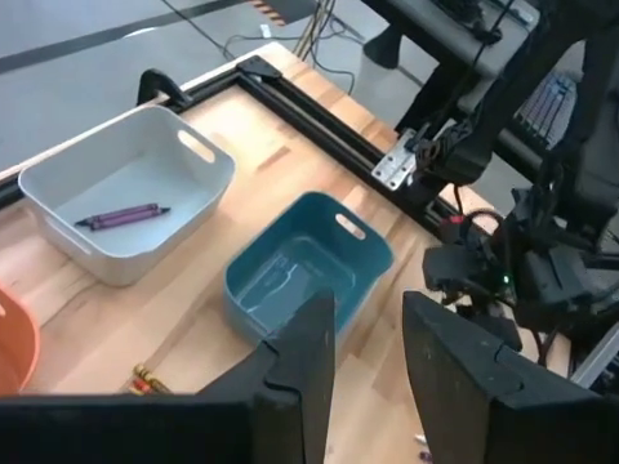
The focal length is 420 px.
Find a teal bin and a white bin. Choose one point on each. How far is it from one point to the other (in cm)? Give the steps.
Teal bin: at (307, 257), depth ~ 57.0 cm
White bin: at (129, 166), depth ~ 53.5 cm
Difference across the image ~ 25.6 cm
Depth difference = 57.0 - 53.5 = 3.5 cm
Total distance = sqrt(difference across the image**2 + depth difference**2) = sqrt(25.6**2 + 3.5**2) = 25.8 cm
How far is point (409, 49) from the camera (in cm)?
298.4
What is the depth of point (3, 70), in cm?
155.4
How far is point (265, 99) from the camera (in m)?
0.71
